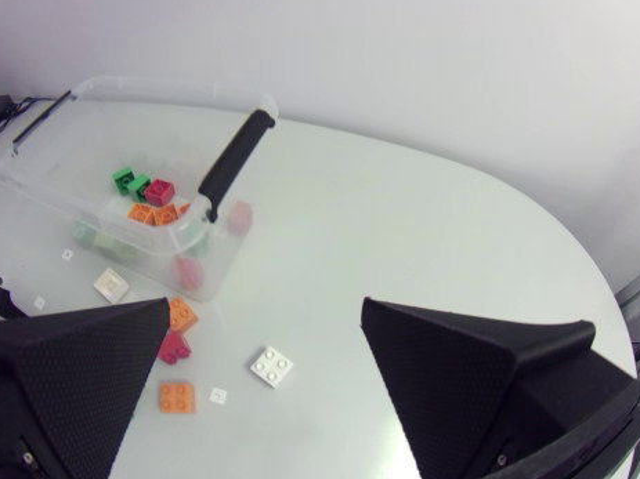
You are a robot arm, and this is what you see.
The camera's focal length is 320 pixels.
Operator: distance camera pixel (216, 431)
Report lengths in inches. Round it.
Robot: Roughly 10in.
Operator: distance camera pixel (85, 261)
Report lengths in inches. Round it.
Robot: Roughly 13in.
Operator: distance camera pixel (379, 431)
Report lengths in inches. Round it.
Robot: Roughly 11in.
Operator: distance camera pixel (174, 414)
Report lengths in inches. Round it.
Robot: Roughly 10in.
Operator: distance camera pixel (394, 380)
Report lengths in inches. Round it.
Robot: Roughly 3in.
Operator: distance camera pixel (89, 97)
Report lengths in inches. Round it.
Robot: Roughly 12in.
